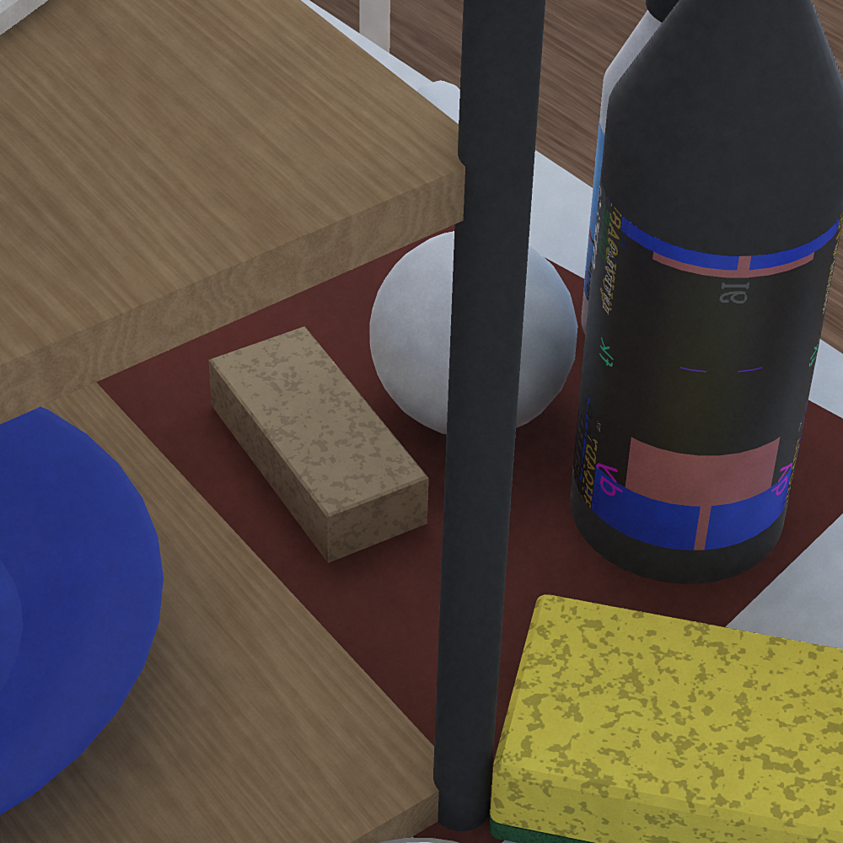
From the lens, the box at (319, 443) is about 66.3 cm away.
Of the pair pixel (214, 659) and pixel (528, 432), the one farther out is pixel (528, 432).
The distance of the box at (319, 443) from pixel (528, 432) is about 7.6 cm.
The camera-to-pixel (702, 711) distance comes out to 57.6 cm.
